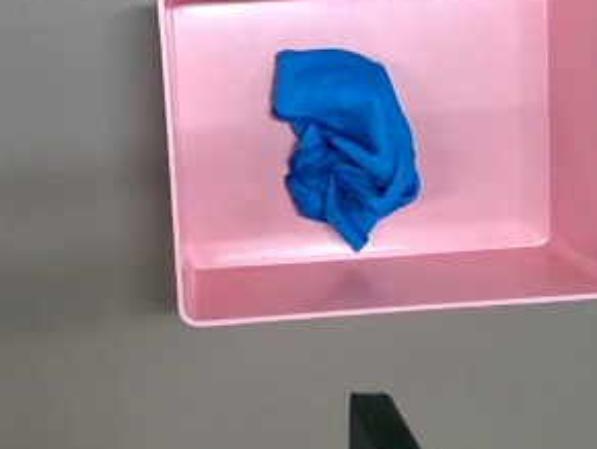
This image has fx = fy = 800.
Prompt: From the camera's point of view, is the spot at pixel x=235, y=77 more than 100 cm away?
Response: No

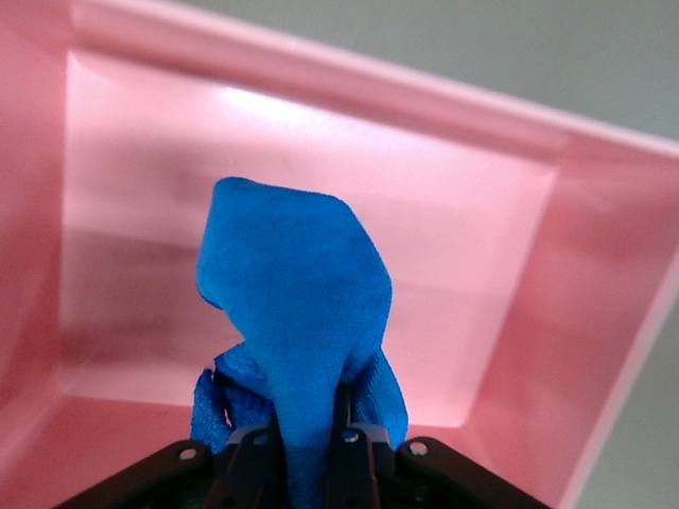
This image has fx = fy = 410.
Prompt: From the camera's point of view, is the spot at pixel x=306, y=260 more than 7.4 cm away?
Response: Yes

